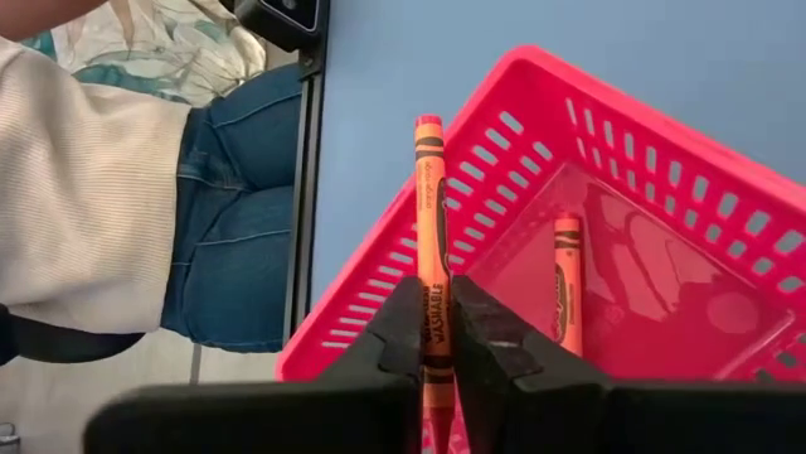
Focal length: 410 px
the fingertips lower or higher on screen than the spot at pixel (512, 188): Lower.
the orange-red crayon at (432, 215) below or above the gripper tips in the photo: Above.
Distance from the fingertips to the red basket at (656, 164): 7 centimetres.
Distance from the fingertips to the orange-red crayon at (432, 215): 2 centimetres.
